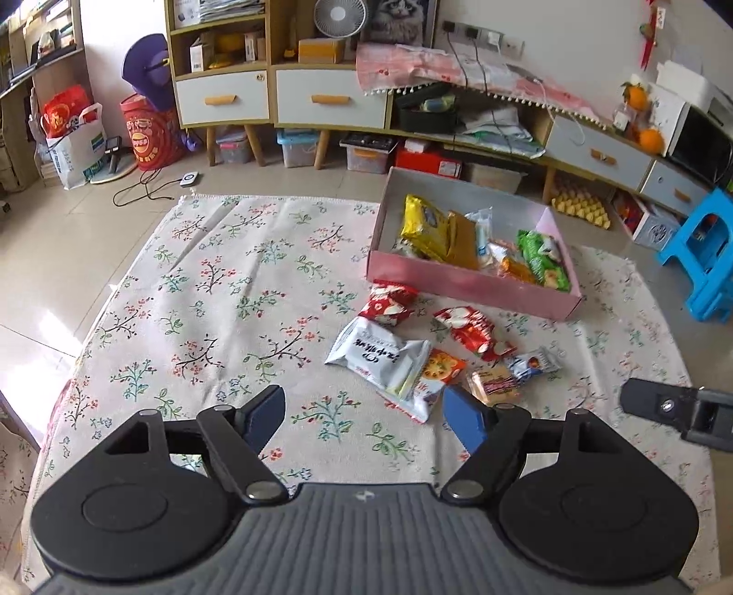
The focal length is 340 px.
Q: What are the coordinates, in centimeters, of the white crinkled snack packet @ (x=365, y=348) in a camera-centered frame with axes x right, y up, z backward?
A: (0.2, -3.3, -30.0)
